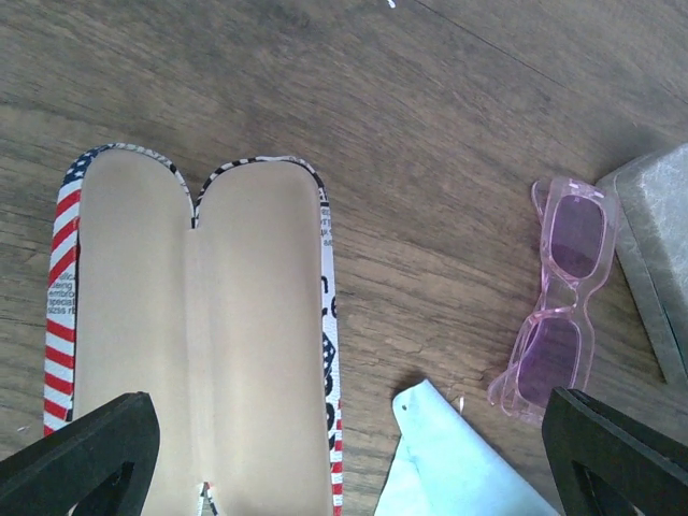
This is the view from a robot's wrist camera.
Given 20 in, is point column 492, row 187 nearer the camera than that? yes
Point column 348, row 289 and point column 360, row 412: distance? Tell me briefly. roughly 2.5 in
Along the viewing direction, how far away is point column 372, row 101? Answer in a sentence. I'd estimate 9.0 in.
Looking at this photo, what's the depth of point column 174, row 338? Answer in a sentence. It's about 7.0 in away.
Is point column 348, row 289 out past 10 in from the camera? no
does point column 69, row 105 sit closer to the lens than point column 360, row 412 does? yes
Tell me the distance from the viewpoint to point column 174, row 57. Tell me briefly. Close to 7.6 in.
